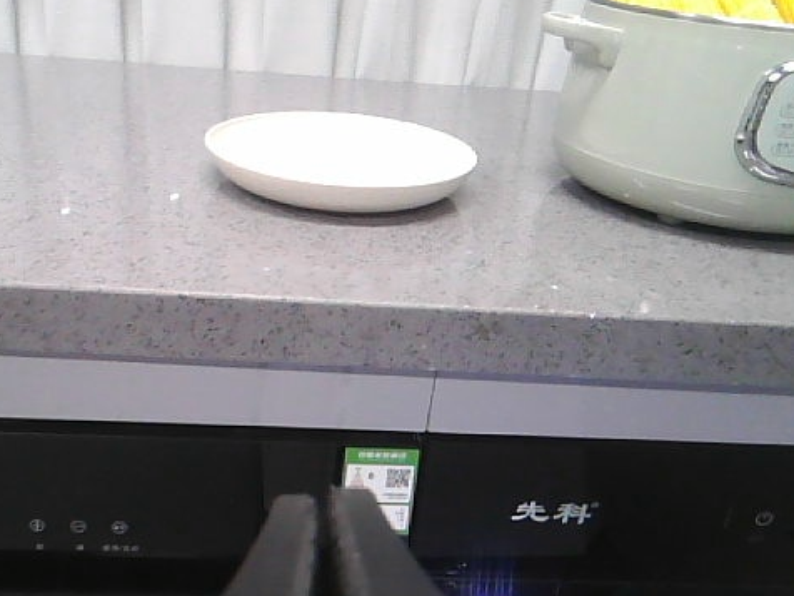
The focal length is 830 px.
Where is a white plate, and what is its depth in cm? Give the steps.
Position in the image: (321, 161)
Opposite edges: (216, 161), (476, 161)
Size in pixels = 476 - 216 = 260 px
Physical size ≈ 18.4 cm
Distance = focal length · physical size / size in pixels = 830 · 18.4 / 260 = 58.7 cm
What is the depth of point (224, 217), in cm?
52.8
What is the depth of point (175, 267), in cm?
45.3
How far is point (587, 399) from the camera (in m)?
0.470
